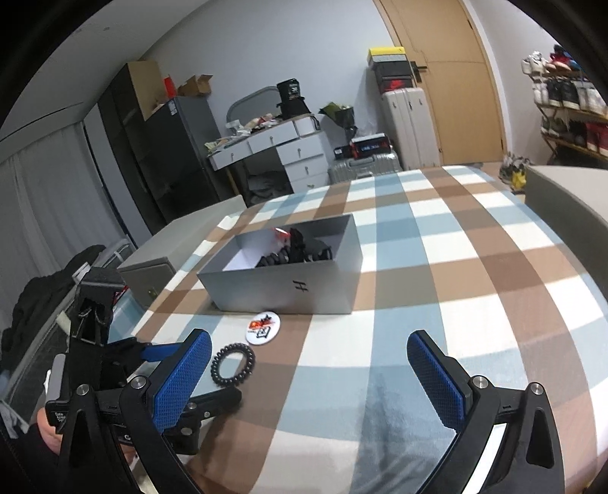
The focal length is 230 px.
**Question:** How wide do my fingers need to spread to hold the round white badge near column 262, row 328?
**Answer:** 4.2 cm

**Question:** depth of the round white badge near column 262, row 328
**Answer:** 23.7 cm

